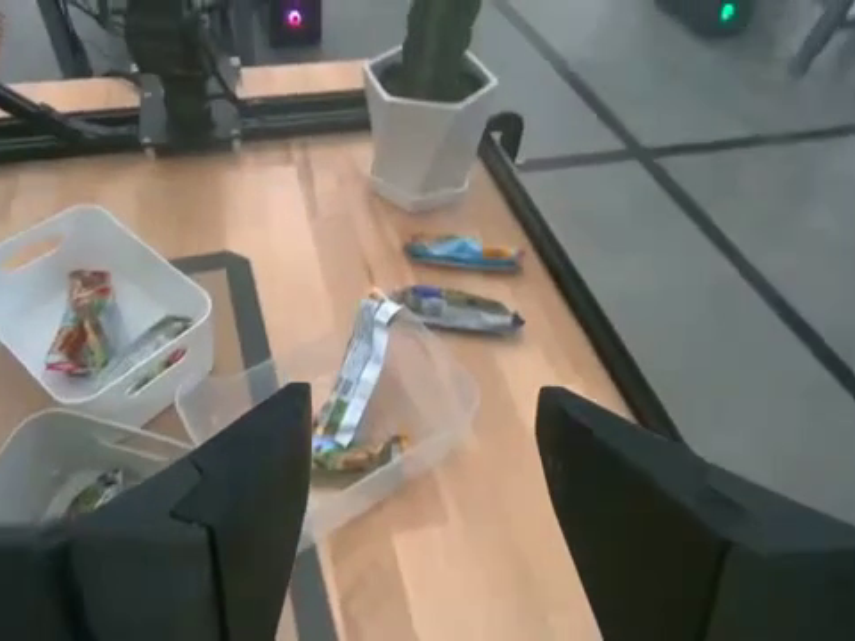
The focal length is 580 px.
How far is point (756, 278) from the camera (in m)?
1.860
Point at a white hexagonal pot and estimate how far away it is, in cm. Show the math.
Position in the image: (426, 132)
Edges: (373, 129), (483, 129)
Size in the image = 483 - 373 = 110 px
Physical size ~ 12.0 cm
Distance = focal length * physical size / size in the image = 580 * 12.0 / 110 = 63.3 cm
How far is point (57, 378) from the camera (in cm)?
48.8
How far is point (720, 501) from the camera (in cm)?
6.3
